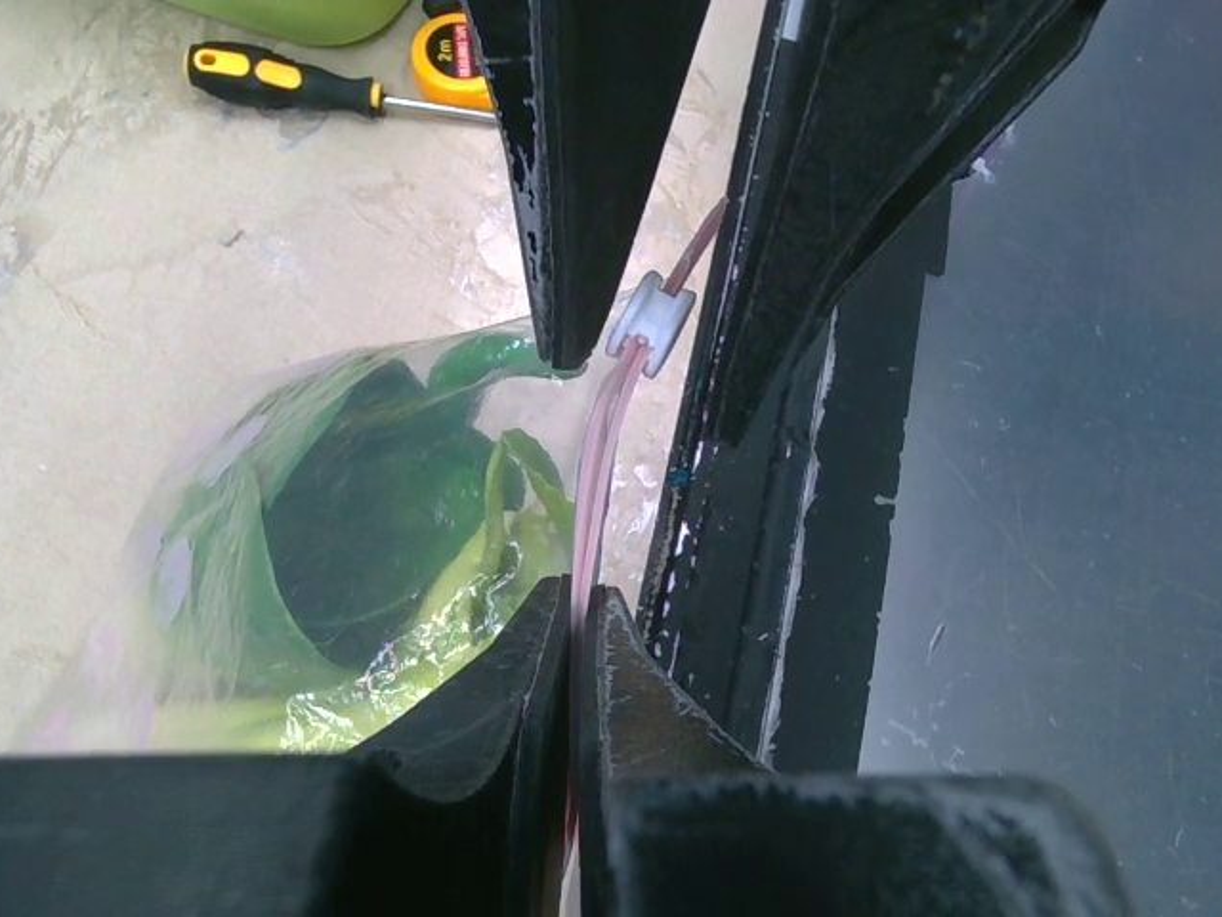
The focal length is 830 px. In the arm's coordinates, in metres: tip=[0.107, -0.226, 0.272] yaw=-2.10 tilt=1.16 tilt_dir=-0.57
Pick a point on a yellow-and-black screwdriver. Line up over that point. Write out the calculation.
Yellow-and-black screwdriver: pixel (245, 75)
Going straight down, the gripper lands at: (547, 681)
Offset right in the image ~ -0.174 m
Offset up in the image ~ 0.308 m
Image right, in the arm's axes = (cos(yaw), sin(yaw)) = (cos(-2.10), sin(-2.10)) = (-0.505, -0.863)
Image up, in the arm's axes = (-sin(yaw), cos(yaw)) = (0.863, -0.505)
Move = offset right * image right + offset up * image up = -0.174 * (-0.505, -0.863) + 0.308 * (0.863, -0.505) = (0.354, -0.005) m
New position = tip + move = (0.107, -0.226) + (0.354, -0.005) = (0.461, -0.231) m
Distance to move = sqrt(0.354**2 + (-0.005)**2) = 0.354 m
Lined up to begin with (within 0.02 m)? 0.354 >= 0.02, so no
